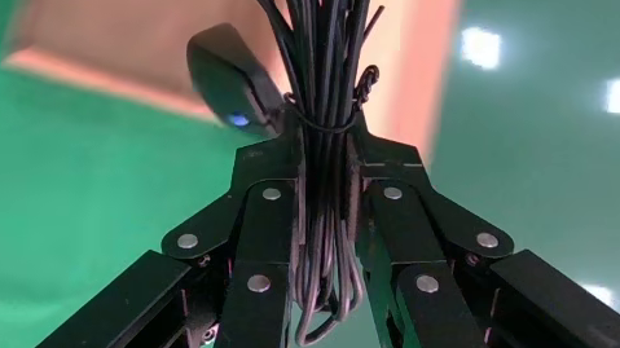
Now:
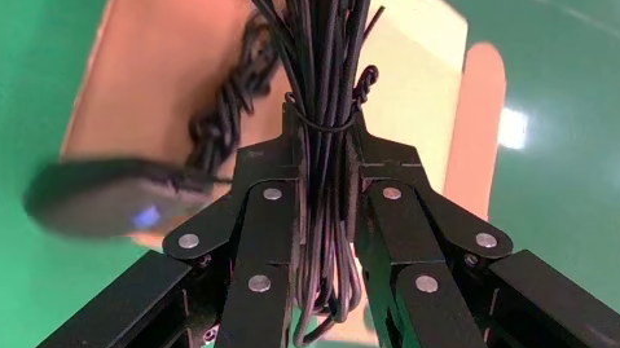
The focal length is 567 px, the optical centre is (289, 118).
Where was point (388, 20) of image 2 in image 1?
out of view
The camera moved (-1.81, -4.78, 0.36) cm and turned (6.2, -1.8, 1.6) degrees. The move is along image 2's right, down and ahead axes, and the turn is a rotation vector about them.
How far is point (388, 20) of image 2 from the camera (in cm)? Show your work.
Match in image 1: out of view, so can't triangulate
Depth by eye ≈ 50.7 cm
